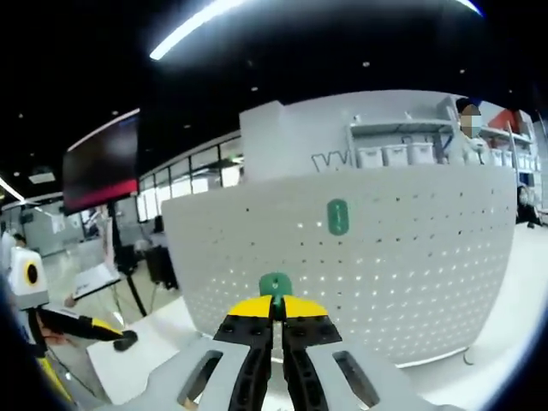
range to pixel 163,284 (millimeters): 2091
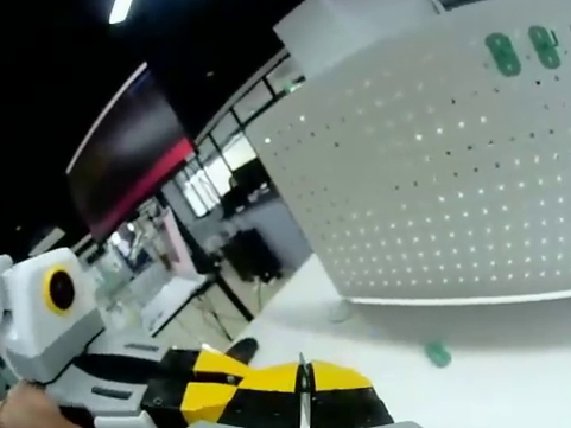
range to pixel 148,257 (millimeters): 4143
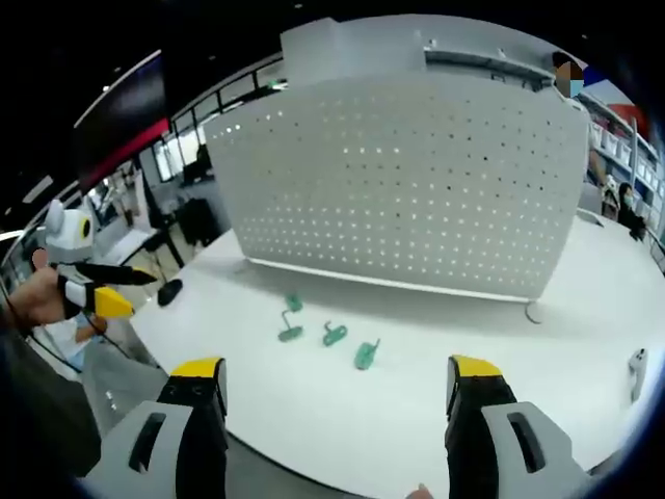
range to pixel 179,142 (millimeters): 3678
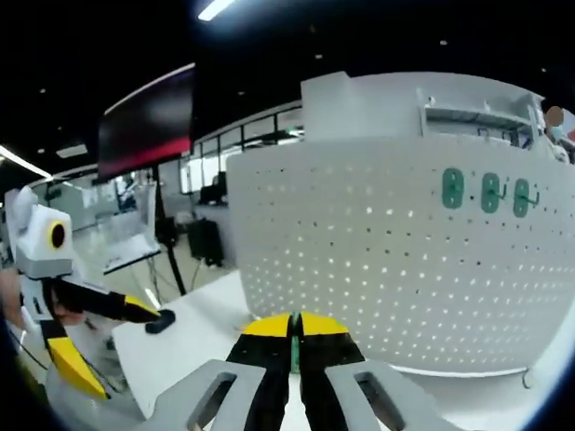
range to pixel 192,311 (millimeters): 450
